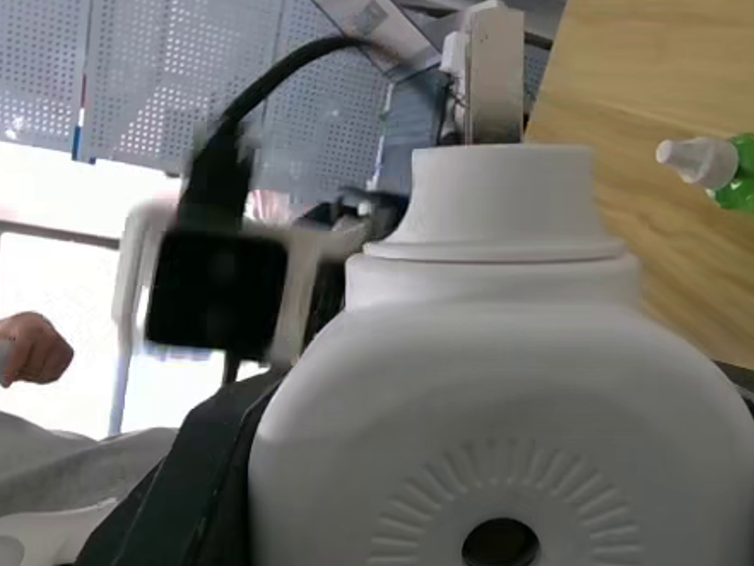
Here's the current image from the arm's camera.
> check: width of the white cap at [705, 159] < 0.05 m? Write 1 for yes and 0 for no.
1
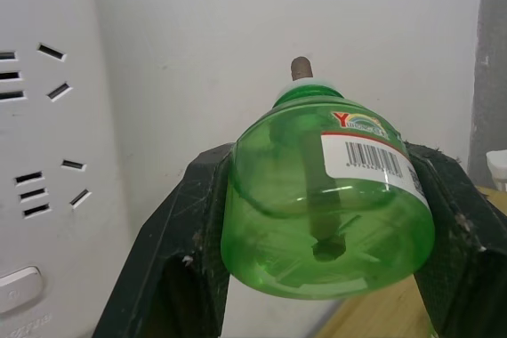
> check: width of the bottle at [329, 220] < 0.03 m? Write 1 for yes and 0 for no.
0
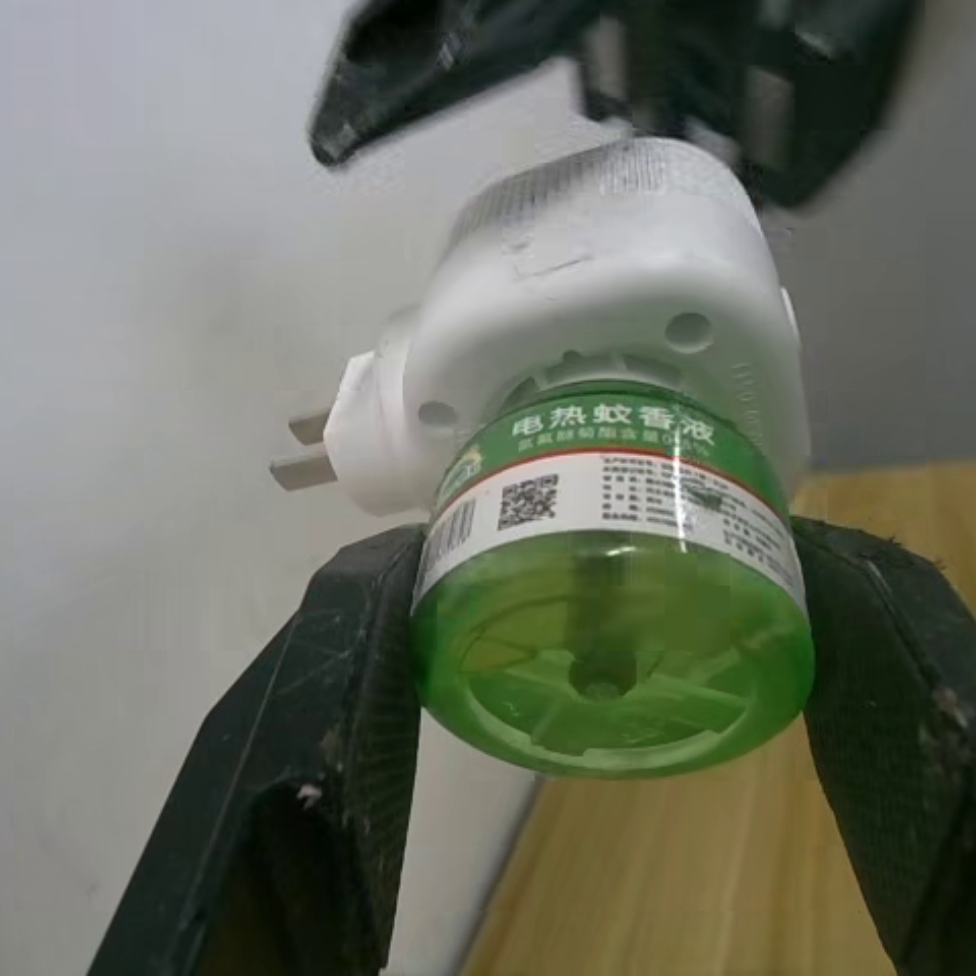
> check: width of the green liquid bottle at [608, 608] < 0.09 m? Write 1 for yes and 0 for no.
1
